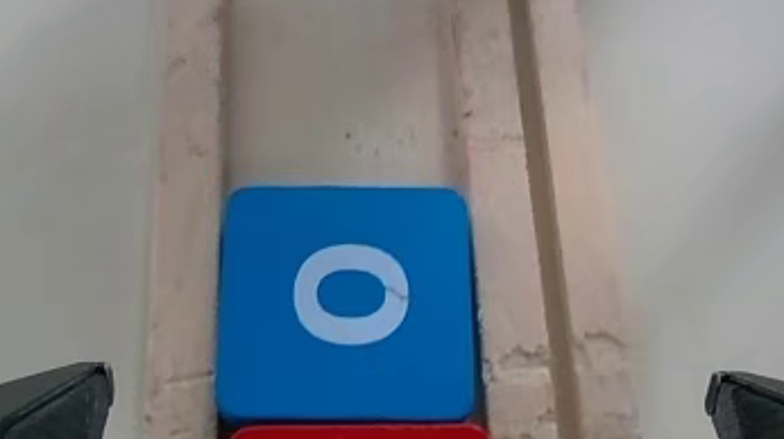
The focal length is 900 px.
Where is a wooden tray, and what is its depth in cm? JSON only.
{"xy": [377, 28], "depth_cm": 13.9}
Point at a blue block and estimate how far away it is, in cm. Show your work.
Location: (327, 340)
Edge pixels: (220, 305), (472, 305)
Size in the image = 472 − 220 = 252 px
Physical size ≈ 3.1 cm
Distance from the camera = focal length × physical size / size in the image = 900 × 3.1 / 252 = 11.1 cm
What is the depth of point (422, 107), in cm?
13.2
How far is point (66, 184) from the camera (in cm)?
13.2
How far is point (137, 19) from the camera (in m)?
0.142
